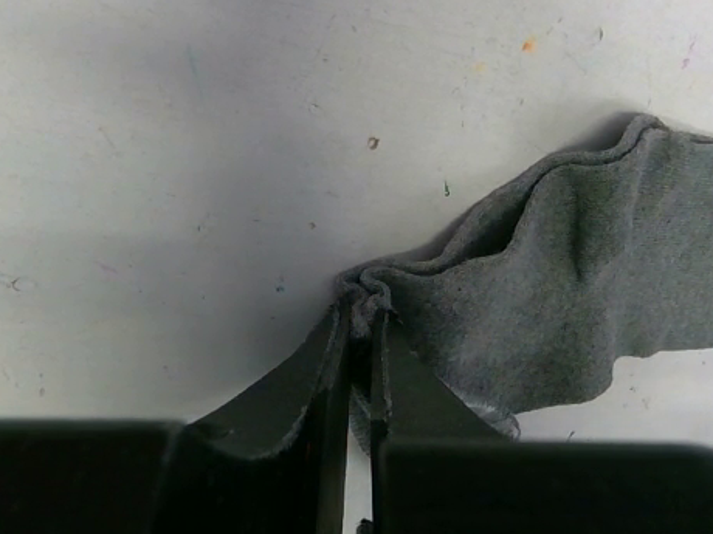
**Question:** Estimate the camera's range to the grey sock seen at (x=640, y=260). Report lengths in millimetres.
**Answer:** About 193mm.

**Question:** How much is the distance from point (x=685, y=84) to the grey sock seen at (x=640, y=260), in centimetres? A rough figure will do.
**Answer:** About 6cm.

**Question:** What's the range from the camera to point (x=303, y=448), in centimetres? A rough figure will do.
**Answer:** About 7cm.

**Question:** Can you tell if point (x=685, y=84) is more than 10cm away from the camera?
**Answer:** Yes.

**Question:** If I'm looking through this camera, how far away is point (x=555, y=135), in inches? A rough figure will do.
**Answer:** About 6in.

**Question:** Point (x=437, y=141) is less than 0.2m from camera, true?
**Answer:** Yes.

